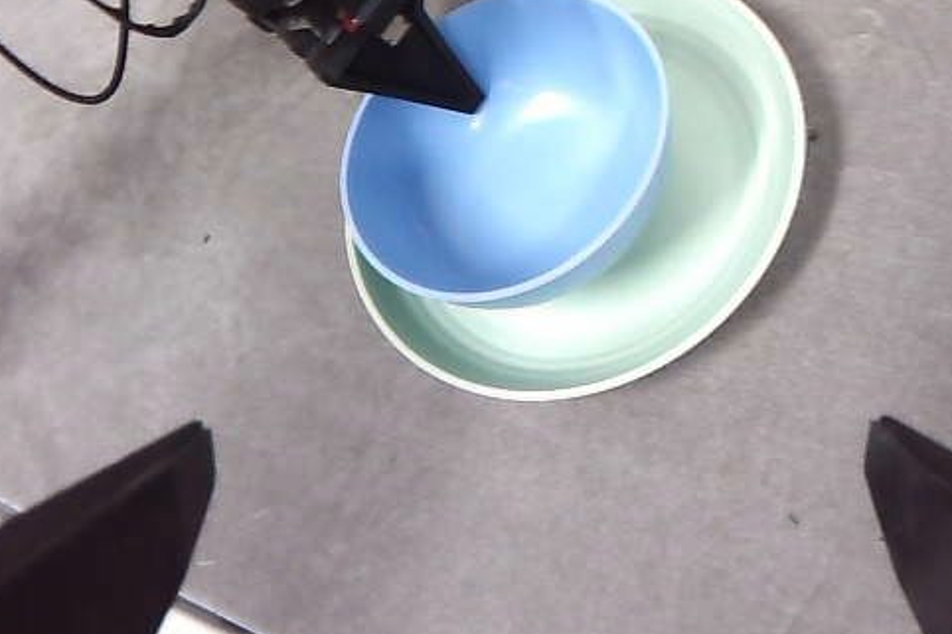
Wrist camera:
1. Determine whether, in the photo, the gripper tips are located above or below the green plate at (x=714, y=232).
Below.
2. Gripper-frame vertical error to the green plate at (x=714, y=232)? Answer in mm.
55 millimetres down.
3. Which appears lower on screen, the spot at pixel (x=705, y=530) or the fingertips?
The spot at pixel (x=705, y=530).
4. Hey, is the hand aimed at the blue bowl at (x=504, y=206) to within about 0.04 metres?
No.
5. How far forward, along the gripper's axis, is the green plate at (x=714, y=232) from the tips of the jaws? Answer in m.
0.226 metres.
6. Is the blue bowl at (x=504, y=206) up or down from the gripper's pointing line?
Down.
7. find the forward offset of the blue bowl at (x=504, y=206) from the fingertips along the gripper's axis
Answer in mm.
261 millimetres.
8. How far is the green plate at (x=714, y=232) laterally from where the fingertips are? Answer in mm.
69 millimetres to the right.
